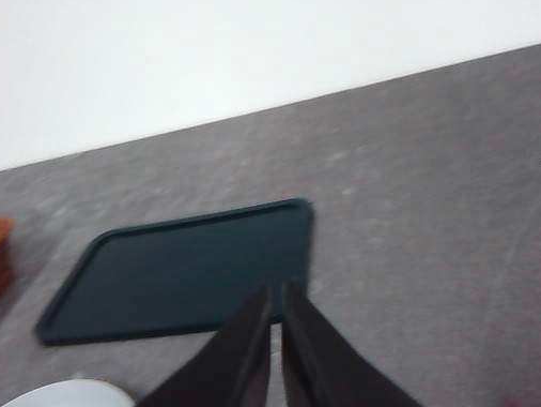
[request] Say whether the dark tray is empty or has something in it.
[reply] The dark tray is empty.
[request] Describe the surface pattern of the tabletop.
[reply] mottled grey, like stone
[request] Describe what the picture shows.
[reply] A dark, shallow tray with rounded corners lies on a mottled grey surface in front of a white background, with part of a round white object at the lower left, an orange-brown object at the left edge, and dark gripper fingers at the bottom.
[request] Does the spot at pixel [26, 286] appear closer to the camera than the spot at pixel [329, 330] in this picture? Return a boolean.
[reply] False
